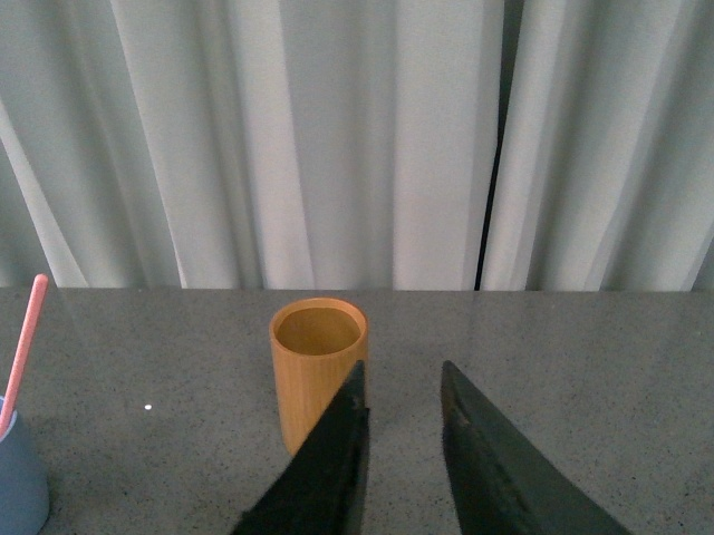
- nearest pick (the surface at column 682, row 343, the surface at column 87, row 502): the surface at column 87, row 502
- the surface at column 58, row 435 camera depth: 0.428 meters
- est. distance the surface at column 58, row 183 to the surface at column 338, row 133: 0.375 meters
- distance from camera to the surface at column 443, row 196: 0.572 meters
- the surface at column 338, row 133 range from camera: 0.542 meters
